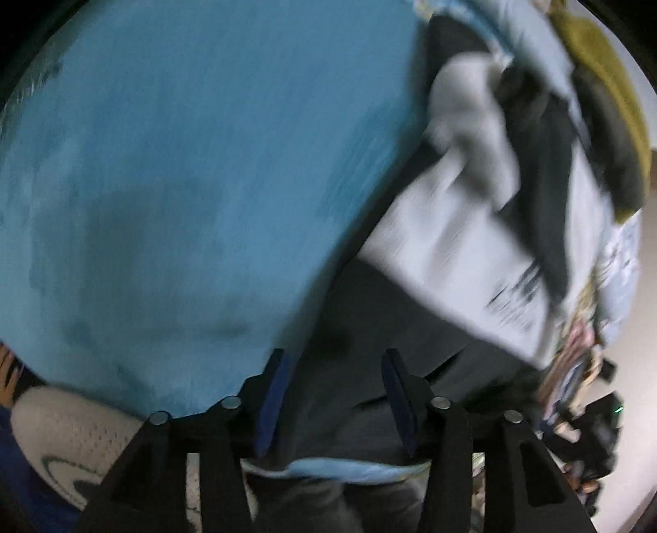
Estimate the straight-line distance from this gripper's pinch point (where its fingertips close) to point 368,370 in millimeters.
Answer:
46

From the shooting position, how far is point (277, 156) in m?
0.123

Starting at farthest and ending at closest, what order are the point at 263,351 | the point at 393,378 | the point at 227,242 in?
1. the point at 263,351
2. the point at 227,242
3. the point at 393,378

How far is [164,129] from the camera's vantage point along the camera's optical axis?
0.096m

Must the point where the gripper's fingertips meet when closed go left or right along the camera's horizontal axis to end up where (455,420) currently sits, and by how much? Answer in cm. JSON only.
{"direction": "right", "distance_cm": 3.8}

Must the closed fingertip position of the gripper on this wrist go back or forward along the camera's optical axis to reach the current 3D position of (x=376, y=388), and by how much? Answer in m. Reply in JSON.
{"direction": "forward", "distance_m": 0.038}

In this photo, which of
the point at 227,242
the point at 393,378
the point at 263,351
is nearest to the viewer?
the point at 393,378

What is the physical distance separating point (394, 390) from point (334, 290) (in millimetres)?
75

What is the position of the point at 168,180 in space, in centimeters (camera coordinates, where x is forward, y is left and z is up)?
(10.7, 9.0, 5.8)

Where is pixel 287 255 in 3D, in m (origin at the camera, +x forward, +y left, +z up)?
(0.142, 0.026, 0.018)

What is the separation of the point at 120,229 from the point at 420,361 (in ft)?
0.698

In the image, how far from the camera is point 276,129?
4.62 inches

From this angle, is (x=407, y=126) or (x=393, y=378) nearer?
(x=393, y=378)

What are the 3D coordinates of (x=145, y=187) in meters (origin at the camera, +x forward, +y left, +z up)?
(0.103, 0.103, 0.055)

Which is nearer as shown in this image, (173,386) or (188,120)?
(188,120)

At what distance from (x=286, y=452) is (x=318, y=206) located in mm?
186

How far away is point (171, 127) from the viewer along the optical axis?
0.319 ft

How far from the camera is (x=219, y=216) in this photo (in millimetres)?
123

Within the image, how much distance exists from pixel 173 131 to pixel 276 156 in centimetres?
6.3

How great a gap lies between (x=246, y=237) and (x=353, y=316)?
0.259ft

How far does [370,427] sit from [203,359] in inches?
5.62

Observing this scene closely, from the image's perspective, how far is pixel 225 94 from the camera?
10.1cm

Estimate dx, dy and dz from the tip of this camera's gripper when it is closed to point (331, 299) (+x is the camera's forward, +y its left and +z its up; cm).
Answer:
(2.4, 0.0, 2.7)

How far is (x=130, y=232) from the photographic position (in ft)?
0.350

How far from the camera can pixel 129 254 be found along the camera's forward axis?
110mm

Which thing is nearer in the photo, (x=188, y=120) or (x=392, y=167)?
(x=188, y=120)

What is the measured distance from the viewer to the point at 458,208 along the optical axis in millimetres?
142
